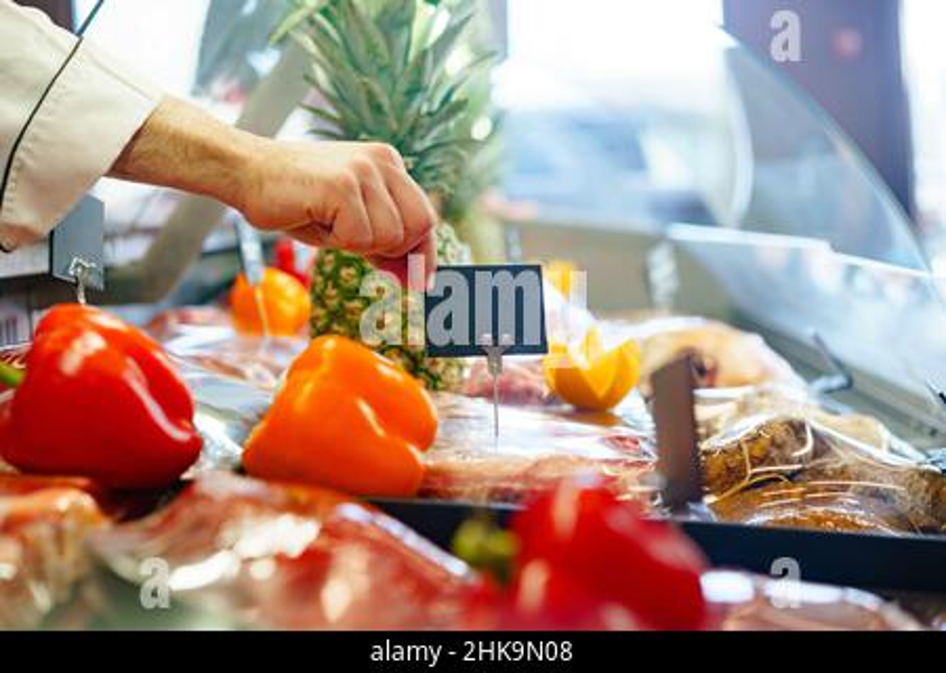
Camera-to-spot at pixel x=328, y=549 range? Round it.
The spot at pixel x=328, y=549 lies at roughly 85 cm from the camera.
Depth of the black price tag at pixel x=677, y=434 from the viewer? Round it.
The estimated depth of the black price tag at pixel x=677, y=434 from the camera is 92 cm.
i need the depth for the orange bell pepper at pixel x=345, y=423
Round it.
Along the camera's viewing axis, the orange bell pepper at pixel x=345, y=423 is 101 cm out.
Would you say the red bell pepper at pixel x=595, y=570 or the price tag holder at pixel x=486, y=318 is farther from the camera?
Between the red bell pepper at pixel x=595, y=570 and the price tag holder at pixel x=486, y=318, the greater distance from the camera belongs to the price tag holder.
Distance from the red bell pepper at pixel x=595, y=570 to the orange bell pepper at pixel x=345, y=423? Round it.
The direct distance between the orange bell pepper at pixel x=345, y=423 and the red bell pepper at pixel x=595, y=570 works out to 26 cm.
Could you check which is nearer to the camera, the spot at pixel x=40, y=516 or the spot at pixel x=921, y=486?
Between the spot at pixel x=40, y=516 and the spot at pixel x=921, y=486, the one that comes first in depth is the spot at pixel x=40, y=516.
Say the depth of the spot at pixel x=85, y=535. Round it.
The range from the camera to the spot at pixel x=85, y=535 is 88 cm.
